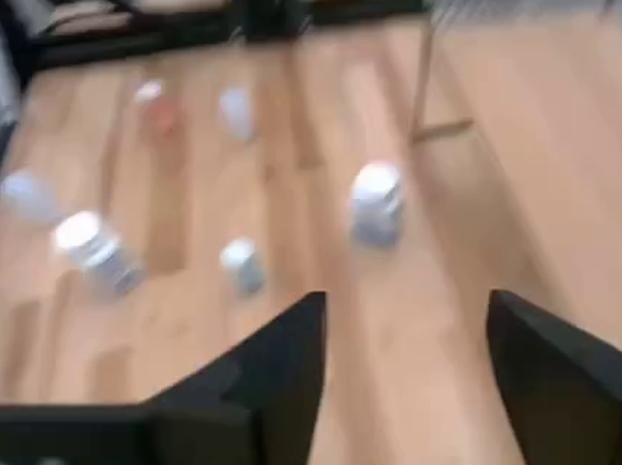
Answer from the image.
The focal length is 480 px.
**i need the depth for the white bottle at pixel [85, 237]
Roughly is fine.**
0.43 metres

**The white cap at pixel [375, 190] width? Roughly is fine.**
0.04 metres

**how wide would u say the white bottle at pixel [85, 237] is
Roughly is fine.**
0.04 metres

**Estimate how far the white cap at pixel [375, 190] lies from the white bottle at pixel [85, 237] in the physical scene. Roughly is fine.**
0.27 metres

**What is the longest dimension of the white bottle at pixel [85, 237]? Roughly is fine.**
0.09 metres

